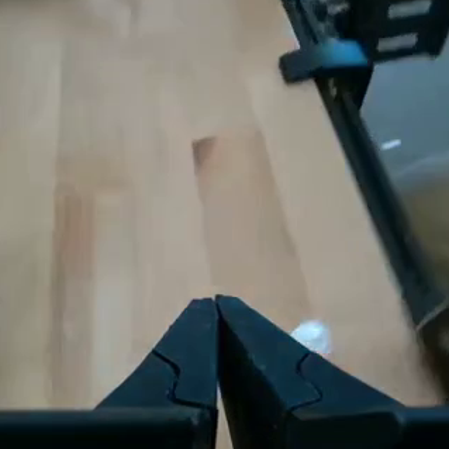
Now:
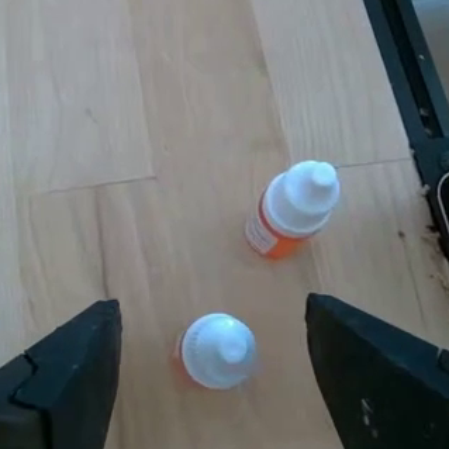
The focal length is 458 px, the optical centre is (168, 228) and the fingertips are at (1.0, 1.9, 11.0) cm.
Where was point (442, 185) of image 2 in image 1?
[420, 329]
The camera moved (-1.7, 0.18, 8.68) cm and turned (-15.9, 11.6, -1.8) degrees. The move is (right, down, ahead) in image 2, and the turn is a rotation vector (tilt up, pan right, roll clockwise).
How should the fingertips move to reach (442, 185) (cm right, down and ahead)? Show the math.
Match in image 1: (420, 329)
Lens distortion: small
Without the rotation = (420, 329) rotated by (15.9, -11.6, 1.8) degrees = (305, 203)
Parallax in x = 305 - 442 = -137 px
Pixels from centre = 305 - 168 = 137 px
Depth = (focal length * move right - pixels from centre * move ahead) / parallax = (458 * (-1.7) - 137 * 8.68) / (-137) = (-778.6 - 1189.16) / (-137) = -1967.76 / (-137) = 14.4 cm
Right of the camera = (x - centre x) * depth / focal length = (442 - 168) * 14.4 / 458 = 8.6 cm
Down from the camera = (y - centre y) * depth / focal length = (185 - 228) * 14.4 / 458 = -1.4 cm
From the fingertips = (right, down, depth) - fingertips = (8.6, -1.4, 14.4) - (1.0, 1.9, 11.0) = (7.6, -3.3, 3.4) cm
Between the fingers? no
